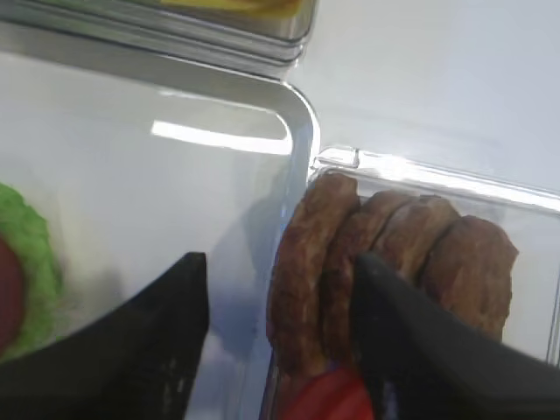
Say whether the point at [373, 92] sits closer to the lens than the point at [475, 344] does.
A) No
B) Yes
A)
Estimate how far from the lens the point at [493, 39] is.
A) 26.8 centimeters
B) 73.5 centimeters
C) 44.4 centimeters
A)
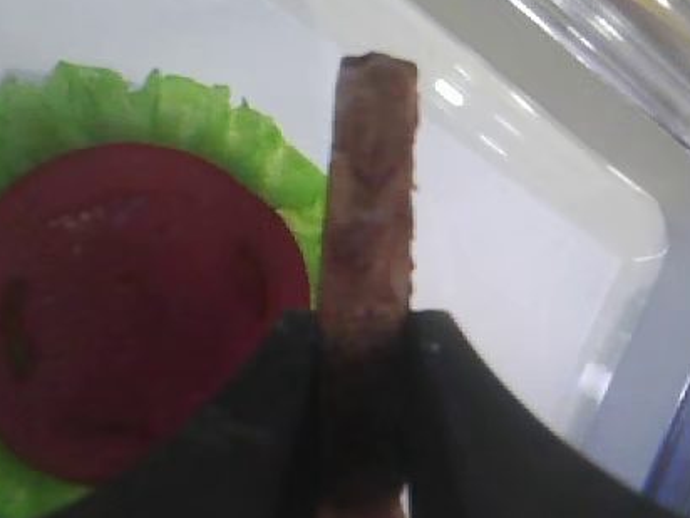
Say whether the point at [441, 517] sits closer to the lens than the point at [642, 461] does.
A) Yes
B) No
A)
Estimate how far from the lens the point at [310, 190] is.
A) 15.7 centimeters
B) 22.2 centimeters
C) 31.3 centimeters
B)
